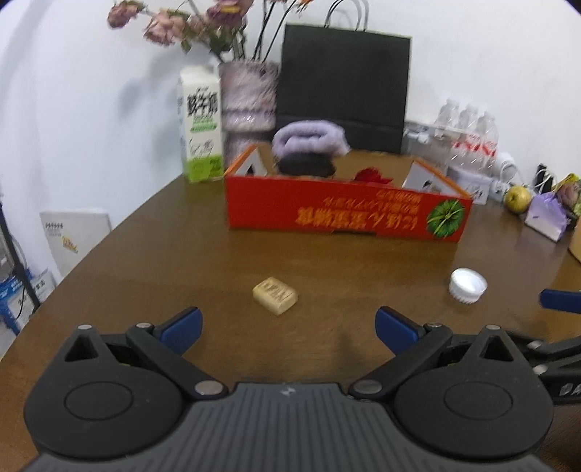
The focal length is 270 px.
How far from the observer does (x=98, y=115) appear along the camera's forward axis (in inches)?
22.61

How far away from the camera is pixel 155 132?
606mm

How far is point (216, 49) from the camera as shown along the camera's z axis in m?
0.41

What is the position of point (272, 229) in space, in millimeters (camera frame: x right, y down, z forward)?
(-20, -16, 334)

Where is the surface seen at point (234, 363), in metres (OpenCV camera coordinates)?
(-0.038, 0.083, 0.170)

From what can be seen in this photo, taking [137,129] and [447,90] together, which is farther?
[137,129]

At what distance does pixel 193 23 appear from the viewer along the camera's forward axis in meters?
0.39

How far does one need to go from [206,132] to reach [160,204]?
0.542 ft

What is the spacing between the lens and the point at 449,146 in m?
0.47

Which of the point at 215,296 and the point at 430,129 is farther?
the point at 430,129

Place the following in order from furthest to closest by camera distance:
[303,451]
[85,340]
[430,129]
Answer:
[430,129], [85,340], [303,451]

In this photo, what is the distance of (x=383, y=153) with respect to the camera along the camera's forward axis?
0.49 m

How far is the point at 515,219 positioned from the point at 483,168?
171mm

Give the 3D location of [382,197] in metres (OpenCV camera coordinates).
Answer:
(0.111, -0.053, 0.304)

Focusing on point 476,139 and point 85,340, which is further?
point 476,139

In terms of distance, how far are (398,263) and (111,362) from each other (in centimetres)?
28.4

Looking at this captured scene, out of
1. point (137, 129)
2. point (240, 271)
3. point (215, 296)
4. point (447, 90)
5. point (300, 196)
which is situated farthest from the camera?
point (137, 129)

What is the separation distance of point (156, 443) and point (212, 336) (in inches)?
6.24

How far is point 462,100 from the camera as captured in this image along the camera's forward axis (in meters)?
0.51

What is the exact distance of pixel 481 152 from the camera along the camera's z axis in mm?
526

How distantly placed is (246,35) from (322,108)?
0.895 feet

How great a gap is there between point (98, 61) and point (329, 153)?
0.73 m

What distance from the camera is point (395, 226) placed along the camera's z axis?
0.32 meters
